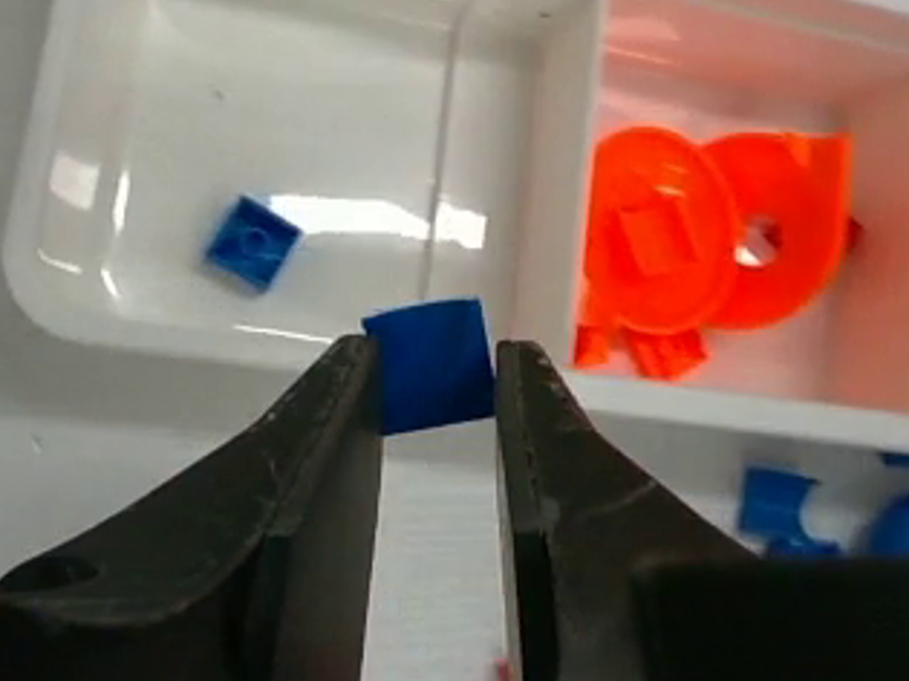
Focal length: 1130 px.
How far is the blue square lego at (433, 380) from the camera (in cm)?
15.5
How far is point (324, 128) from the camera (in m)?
0.264
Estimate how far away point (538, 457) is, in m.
0.101
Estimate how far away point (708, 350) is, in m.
0.276
